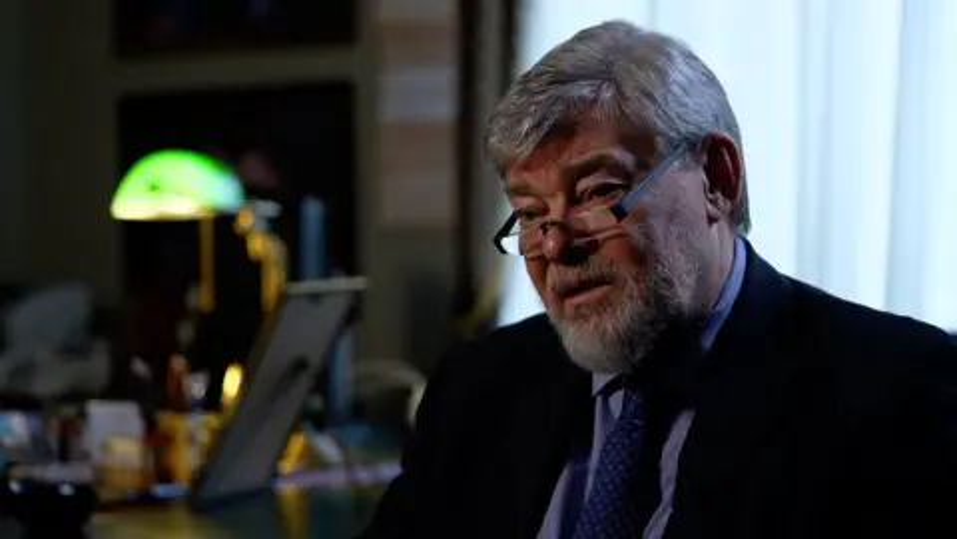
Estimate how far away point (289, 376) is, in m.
2.137
